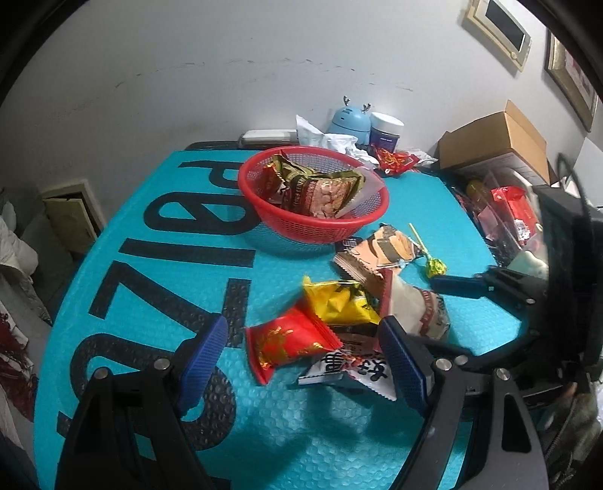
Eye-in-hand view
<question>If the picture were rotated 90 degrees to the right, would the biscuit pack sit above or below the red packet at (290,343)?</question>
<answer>below</answer>
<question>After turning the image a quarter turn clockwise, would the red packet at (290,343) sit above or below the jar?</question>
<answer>above</answer>
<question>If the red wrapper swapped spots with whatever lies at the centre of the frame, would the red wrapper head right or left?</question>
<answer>left</answer>
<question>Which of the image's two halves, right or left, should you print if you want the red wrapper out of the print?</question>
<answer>left</answer>
